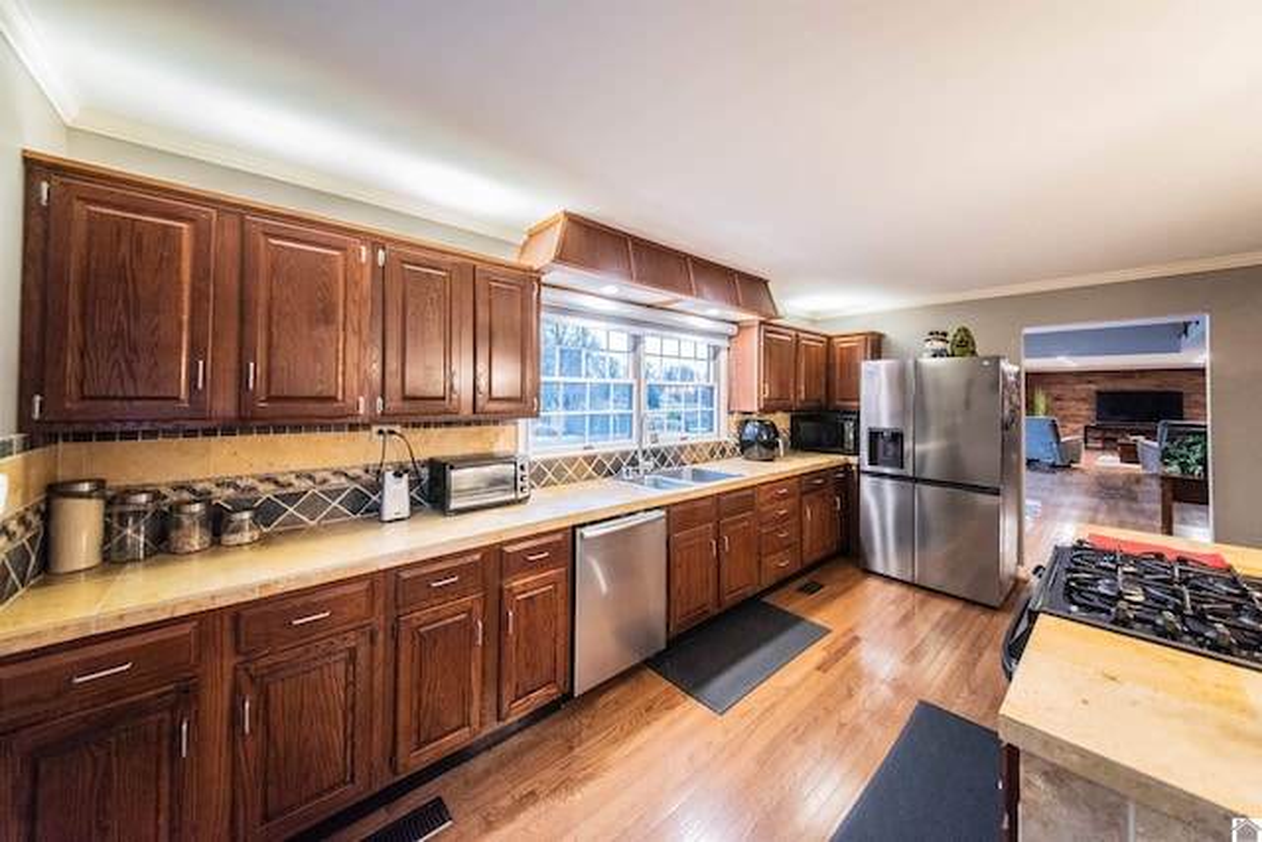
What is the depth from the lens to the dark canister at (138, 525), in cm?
149.7
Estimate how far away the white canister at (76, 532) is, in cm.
139.5
